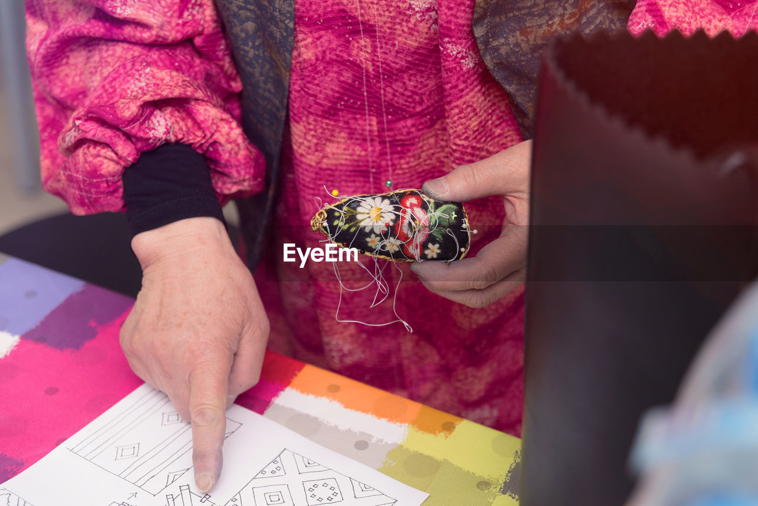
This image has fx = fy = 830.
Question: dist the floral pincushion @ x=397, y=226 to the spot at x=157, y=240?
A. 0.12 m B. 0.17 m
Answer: B.

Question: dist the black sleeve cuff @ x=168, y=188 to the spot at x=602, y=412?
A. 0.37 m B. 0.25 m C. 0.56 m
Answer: A.

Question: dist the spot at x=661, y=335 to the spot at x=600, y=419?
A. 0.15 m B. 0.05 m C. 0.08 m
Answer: B.

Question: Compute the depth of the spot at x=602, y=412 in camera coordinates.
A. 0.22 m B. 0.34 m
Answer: B.

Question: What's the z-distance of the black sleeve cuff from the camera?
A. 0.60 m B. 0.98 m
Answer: A.

